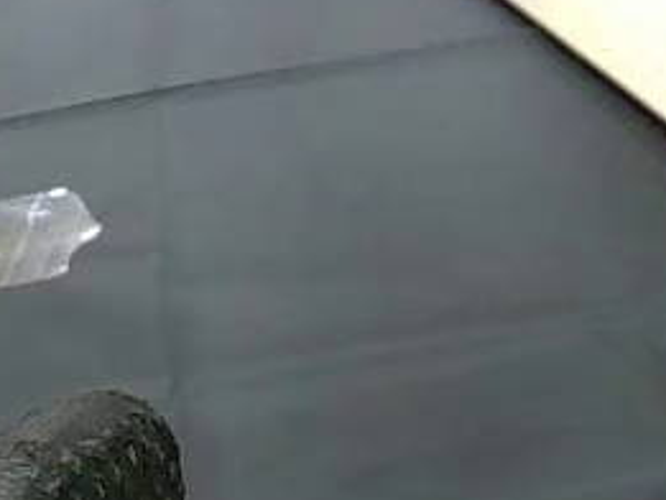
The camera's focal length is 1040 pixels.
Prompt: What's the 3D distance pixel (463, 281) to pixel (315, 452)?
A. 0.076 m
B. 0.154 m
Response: A

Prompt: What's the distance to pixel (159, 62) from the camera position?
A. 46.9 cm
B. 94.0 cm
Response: A

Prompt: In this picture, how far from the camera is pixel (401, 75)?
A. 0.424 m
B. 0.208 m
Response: A

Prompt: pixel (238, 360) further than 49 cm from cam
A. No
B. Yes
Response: A

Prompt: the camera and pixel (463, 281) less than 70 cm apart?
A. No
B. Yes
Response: B

